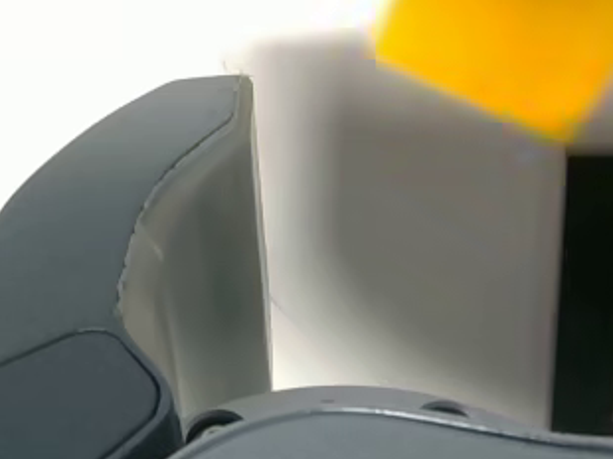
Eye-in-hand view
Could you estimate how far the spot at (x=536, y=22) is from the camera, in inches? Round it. Roughly 5 inches from the viewpoint.
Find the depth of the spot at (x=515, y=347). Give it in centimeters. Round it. 22 centimeters from the camera.
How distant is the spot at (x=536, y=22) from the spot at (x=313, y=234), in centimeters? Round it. They're about 10 centimeters apart.
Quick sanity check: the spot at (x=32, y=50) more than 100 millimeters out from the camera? Yes.
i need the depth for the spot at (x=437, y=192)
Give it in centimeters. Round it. Roughly 20 centimeters from the viewpoint.
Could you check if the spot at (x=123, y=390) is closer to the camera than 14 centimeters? Yes.
